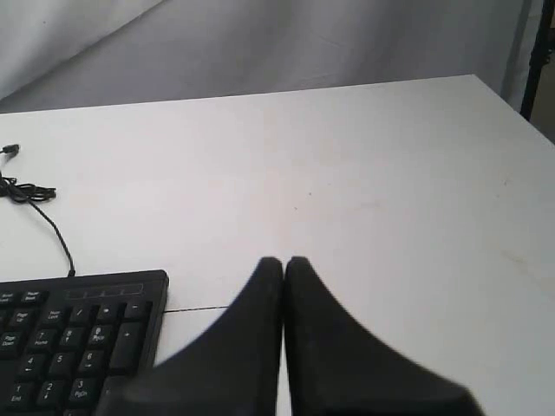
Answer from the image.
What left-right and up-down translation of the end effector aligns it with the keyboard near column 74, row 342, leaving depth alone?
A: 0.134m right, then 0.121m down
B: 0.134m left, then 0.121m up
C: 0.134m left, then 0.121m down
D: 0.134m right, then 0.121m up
C: 0.134m left, then 0.121m down
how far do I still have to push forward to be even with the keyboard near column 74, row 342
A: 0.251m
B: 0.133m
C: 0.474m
B: 0.133m
